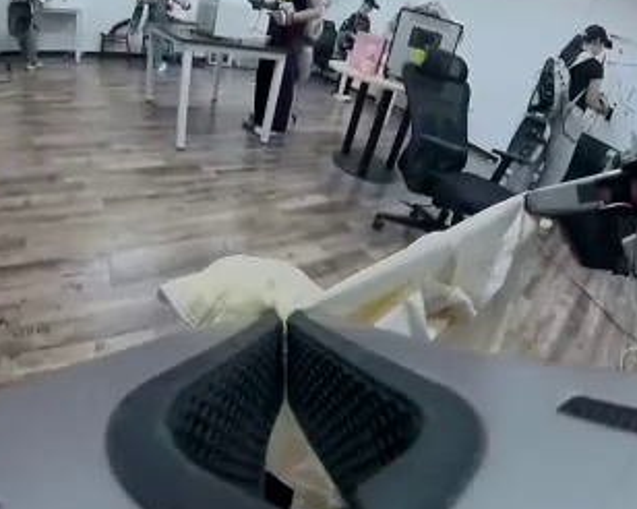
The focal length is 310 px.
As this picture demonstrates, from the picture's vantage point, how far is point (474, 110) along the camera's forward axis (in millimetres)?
3447

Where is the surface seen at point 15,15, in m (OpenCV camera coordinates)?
(-3.297, -2.382, 1.728)

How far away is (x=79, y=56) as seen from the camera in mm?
2779

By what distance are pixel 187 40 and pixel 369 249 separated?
1.56 m

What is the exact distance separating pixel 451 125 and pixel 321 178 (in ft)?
2.93

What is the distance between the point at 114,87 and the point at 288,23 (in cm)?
198.7

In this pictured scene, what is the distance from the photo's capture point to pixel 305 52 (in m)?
2.05

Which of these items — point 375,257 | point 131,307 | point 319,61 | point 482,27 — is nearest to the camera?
point 131,307

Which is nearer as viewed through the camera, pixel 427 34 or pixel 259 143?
pixel 427 34

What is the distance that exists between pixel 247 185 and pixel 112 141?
3.254ft

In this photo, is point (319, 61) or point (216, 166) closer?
point (216, 166)

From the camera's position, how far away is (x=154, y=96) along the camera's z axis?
97.18 inches

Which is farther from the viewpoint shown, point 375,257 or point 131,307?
point 375,257

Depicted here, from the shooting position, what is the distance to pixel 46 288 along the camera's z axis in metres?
0.87

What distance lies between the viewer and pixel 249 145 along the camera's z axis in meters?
2.16

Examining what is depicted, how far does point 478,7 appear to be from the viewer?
2910 millimetres

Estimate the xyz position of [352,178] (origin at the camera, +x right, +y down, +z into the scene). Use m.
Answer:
(0.252, -0.530, 2.188)

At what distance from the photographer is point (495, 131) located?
334.0 cm

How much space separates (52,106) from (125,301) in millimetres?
2151

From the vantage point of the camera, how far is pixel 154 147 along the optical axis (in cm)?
176.4

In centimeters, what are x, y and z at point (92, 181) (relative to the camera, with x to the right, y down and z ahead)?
(-117.7, -32.7, 133.6)

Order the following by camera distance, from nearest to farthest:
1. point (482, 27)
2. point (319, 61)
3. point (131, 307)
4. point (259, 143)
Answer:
point (131, 307)
point (259, 143)
point (482, 27)
point (319, 61)

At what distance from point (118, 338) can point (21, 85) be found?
3.06m
